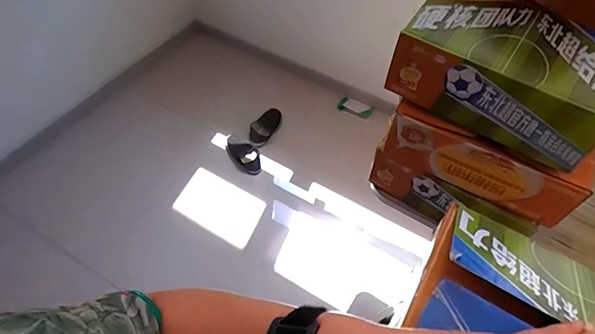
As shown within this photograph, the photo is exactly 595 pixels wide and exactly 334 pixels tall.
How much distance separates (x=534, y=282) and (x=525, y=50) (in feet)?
1.05

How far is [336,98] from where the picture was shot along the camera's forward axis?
2.11 m

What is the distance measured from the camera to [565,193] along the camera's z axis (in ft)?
1.98

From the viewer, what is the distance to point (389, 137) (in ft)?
2.34

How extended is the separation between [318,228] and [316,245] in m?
0.07

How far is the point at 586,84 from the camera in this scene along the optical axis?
0.52 meters

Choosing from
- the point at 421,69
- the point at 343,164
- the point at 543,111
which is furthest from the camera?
the point at 343,164

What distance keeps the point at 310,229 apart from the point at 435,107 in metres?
1.10

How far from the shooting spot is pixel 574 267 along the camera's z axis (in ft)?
1.62

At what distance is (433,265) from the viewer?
0.48 m

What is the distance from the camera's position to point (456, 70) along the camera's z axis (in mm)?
574

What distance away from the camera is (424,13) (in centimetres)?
59.4

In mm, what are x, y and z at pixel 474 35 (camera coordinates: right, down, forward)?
(255, -191, 572)

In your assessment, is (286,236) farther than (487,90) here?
Yes

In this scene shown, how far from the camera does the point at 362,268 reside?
68.11 inches

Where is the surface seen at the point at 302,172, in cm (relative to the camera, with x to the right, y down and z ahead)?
(2.3, 2.8, 196.0)

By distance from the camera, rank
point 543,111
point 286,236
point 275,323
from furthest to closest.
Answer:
point 286,236 → point 543,111 → point 275,323

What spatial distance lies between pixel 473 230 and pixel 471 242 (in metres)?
0.03

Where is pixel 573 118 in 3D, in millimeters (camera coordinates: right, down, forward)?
(364, -65, 522)

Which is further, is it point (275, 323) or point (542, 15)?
point (542, 15)

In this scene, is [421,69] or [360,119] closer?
[421,69]

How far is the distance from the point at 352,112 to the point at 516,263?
5.262ft

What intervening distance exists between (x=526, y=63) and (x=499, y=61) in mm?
36
